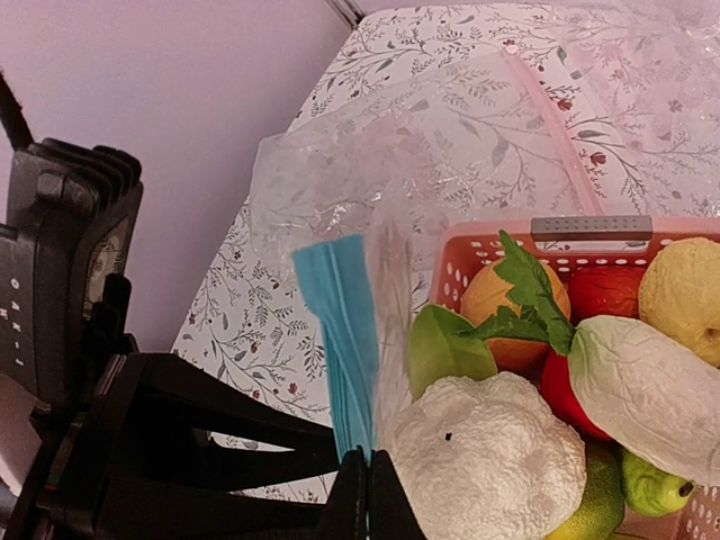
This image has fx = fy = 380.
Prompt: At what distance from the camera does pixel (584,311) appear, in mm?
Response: Approx. 226 millimeters.

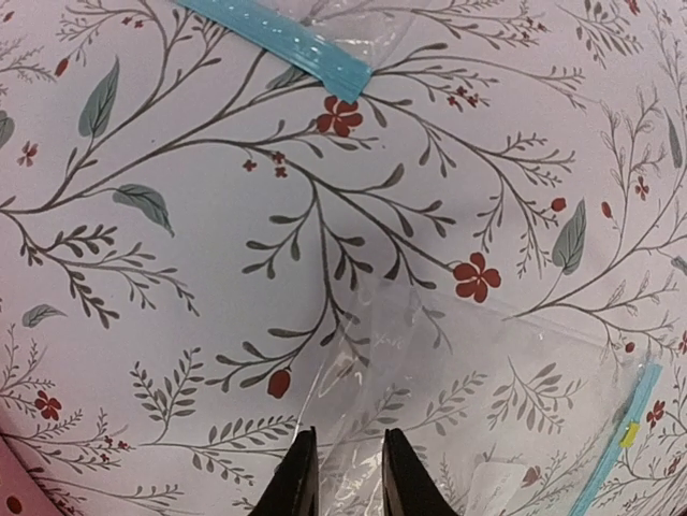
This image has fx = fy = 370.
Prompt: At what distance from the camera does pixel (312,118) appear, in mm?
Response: Approx. 119 millimeters.

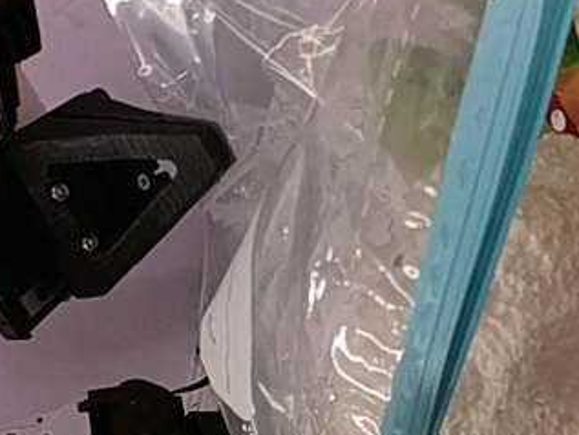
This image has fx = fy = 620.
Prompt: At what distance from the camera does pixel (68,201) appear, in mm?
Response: Approx. 213 millimeters.

